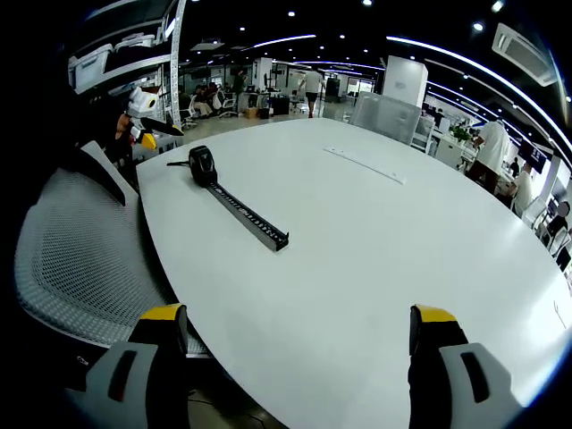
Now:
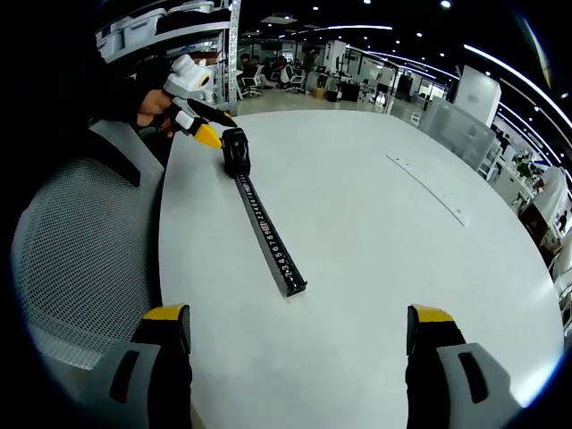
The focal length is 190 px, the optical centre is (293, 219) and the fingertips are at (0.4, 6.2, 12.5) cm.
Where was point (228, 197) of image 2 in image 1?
[205, 201]
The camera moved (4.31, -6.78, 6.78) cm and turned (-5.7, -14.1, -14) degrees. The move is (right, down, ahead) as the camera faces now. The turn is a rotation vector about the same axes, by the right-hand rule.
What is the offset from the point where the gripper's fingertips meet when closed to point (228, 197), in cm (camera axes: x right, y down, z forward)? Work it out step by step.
Match in image 1: (205, 201)
Lens distortion: too large to triangulate
Depth ≈ 31.6 cm
Right of the camera ≈ -11.3 cm
Down from the camera ≈ -3.7 cm
From the fingertips = (right, down, depth) - fingertips = (-11.3, -3.7, 31.6) - (0.4, 6.2, 12.5) = (-11.7, -9.9, 19.1) cm
Would the fingertips close on that exact spot? no
